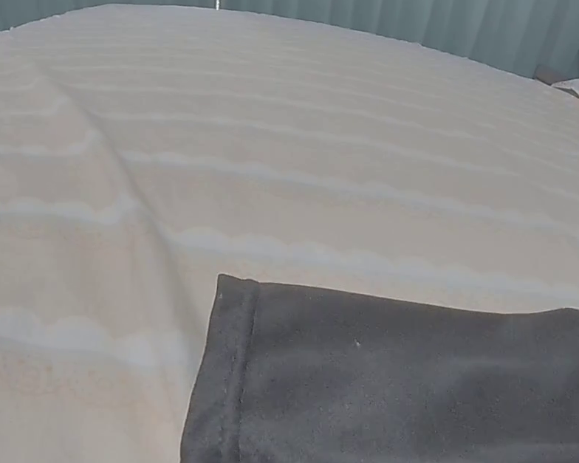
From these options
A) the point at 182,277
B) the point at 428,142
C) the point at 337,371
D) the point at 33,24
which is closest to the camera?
the point at 337,371

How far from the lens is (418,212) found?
0.26m

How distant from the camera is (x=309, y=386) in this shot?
133mm

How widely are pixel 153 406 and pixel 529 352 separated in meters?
0.18

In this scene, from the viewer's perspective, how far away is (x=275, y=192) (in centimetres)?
23.6

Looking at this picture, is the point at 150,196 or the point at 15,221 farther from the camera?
the point at 150,196

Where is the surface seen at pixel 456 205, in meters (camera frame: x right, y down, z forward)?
(0.121, -0.020, 0.277)

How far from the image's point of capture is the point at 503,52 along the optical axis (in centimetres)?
148.8

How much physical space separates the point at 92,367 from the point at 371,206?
0.620 ft

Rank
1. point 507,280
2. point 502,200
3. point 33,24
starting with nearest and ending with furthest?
point 507,280 < point 502,200 < point 33,24

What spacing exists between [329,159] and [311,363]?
181mm

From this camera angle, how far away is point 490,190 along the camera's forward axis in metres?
0.31

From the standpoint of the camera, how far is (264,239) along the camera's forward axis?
0.647ft

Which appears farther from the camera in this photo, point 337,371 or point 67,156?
point 67,156

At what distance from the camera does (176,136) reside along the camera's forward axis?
0.895 feet

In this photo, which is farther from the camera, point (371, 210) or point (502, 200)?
point (502, 200)

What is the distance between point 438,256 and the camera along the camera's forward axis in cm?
22.2

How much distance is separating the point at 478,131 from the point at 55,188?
1.472 ft

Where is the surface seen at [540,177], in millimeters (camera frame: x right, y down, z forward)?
(260, -60, 377)

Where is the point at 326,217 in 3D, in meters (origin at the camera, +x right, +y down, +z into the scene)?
(0.021, -0.008, 0.226)

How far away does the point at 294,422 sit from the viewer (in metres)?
0.12

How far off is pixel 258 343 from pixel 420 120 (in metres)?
0.36

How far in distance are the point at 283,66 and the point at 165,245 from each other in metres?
0.40
